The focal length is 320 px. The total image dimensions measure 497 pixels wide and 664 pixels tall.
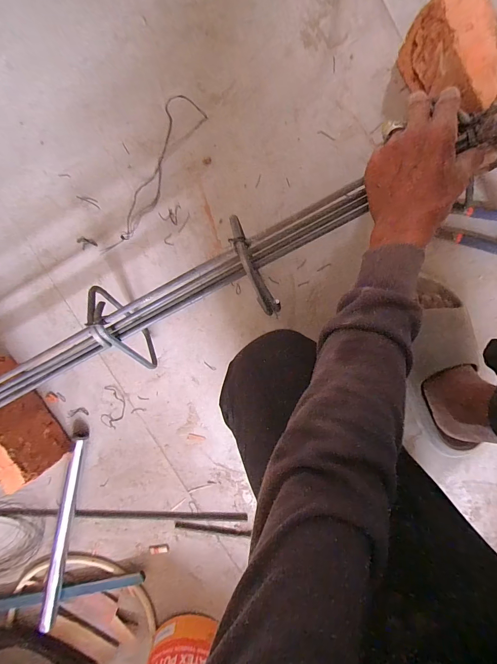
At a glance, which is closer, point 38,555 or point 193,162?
point 193,162

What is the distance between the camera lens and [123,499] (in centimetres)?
55.0

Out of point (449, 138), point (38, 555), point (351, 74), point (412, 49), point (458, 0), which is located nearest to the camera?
point (449, 138)

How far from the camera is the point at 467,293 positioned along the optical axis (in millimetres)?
464

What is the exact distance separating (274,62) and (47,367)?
0.508m

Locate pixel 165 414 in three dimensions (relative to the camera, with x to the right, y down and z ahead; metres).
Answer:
(-0.139, 0.137, 0.530)

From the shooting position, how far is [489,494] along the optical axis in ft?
1.655

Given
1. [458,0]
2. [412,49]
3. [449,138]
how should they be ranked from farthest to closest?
[412,49]
[458,0]
[449,138]

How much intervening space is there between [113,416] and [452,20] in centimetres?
66.9

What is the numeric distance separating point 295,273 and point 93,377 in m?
0.369

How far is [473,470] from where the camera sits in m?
0.501

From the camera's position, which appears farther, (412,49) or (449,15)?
(412,49)

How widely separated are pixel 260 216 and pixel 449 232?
0.268 m

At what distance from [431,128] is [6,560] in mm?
899

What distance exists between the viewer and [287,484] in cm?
22.9

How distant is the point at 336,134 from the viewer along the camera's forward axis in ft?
1.449

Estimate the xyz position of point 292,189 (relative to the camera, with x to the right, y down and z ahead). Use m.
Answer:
(0.064, -0.206, 0.462)

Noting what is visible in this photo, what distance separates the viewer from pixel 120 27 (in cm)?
43.6

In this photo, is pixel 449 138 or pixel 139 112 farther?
pixel 139 112

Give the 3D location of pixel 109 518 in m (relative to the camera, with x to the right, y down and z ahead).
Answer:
(-0.247, 0.331, 0.565)

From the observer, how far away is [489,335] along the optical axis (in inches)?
18.29

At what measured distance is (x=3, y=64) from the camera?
1.488 ft

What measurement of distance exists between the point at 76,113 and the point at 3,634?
917 mm
